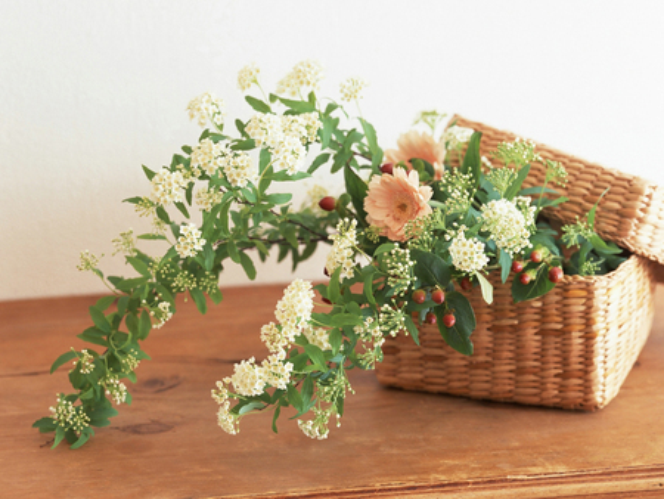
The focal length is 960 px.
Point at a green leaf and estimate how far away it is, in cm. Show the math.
Location: (461, 322)
Edges: (452, 291), (462, 353)
Span in pixels = √((462 − 452)² + (353 − 291)²) = 63 px
True span ≈ 6.3 cm
Distance from the camera = focal length × true span ÷ span in pixels = 960 × 6.3 ÷ 63 = 96.0 cm
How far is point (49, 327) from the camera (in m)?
1.32
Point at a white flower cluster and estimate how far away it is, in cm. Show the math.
Location: (285, 136)
Edges: (245, 129), (315, 140)
Span in pixels = √((315 − 245)² + (140 − 129)²) = 71 px
True span ≈ 6.9 cm
Distance from the camera = focal length × true span ÷ span in pixels = 960 × 6.9 ÷ 71 = 93.3 cm
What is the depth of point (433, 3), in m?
1.38
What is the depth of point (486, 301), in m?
1.00
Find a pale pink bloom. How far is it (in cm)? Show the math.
Location: (396, 202)
Edges: (379, 228), (416, 171)
Span in pixels = √((416 − 379)² + (228 − 171)²) = 68 px
True span ≈ 6.8 cm
Distance from the camera = focal length × true span ÷ span in pixels = 960 × 6.8 ÷ 68 = 96.0 cm
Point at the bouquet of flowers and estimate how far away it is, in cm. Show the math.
Location: (366, 269)
Edges: (52, 366), (561, 180)
Span in pixels = √((561 − 52)² + (366 − 180)²) = 542 px
True span ≈ 55.6 cm
Distance from the camera = focal length × true span ÷ span in pixels = 960 × 55.6 ÷ 542 = 98.5 cm
